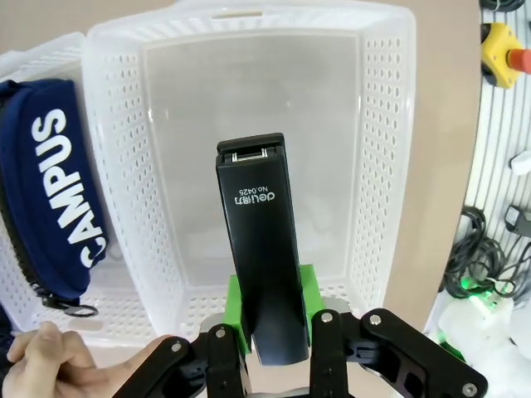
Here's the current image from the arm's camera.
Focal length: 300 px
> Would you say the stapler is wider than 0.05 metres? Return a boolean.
False
